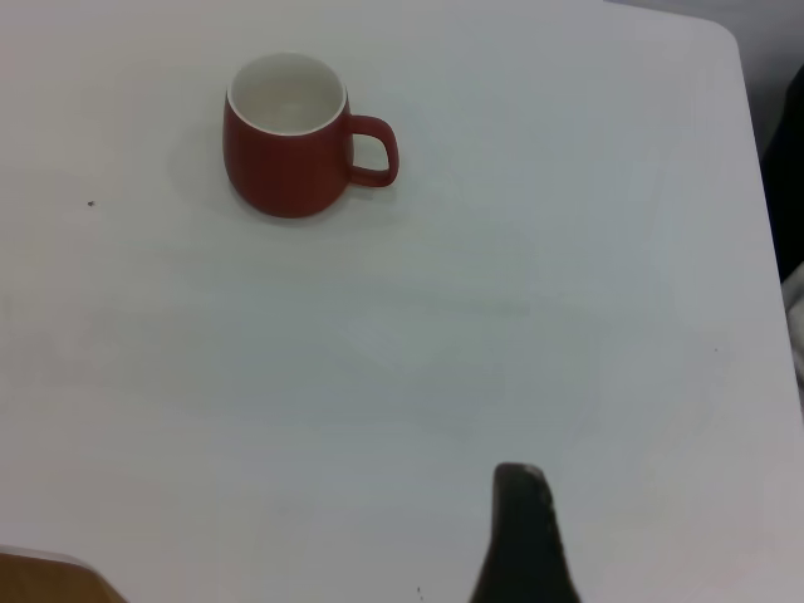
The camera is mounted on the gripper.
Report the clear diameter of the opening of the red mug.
3.3 inches.
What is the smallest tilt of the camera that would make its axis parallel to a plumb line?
31°.
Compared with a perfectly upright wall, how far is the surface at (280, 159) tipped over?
3°.
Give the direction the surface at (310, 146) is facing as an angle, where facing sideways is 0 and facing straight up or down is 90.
2°.
